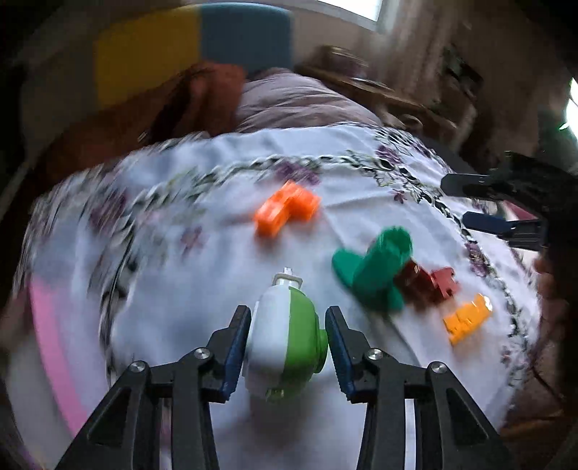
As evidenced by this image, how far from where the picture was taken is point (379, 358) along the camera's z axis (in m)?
0.07

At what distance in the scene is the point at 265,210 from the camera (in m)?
0.19

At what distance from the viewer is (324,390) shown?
125mm

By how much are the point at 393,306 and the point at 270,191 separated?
167 mm

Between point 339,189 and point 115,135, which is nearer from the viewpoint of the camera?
point 339,189

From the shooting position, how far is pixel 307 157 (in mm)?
284

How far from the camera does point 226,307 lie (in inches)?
5.95

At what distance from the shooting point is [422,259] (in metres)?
0.21

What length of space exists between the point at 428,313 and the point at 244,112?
0.53 metres

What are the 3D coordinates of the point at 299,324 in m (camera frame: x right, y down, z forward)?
(0.005, 0.031, 0.093)

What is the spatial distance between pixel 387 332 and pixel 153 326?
177 millimetres

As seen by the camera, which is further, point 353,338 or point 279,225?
point 279,225

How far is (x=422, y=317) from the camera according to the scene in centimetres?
16.8

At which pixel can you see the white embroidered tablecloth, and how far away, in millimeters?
(202, 275), 162 millimeters

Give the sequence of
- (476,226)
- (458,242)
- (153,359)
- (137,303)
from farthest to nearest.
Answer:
(458,242) → (476,226) → (137,303) → (153,359)

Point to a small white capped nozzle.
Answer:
(288, 279)

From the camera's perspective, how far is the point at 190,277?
0.522 ft

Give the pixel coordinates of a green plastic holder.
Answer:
[372, 271]

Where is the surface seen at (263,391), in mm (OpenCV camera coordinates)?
(-10, 60, 82)

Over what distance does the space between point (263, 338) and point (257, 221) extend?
4.79 inches
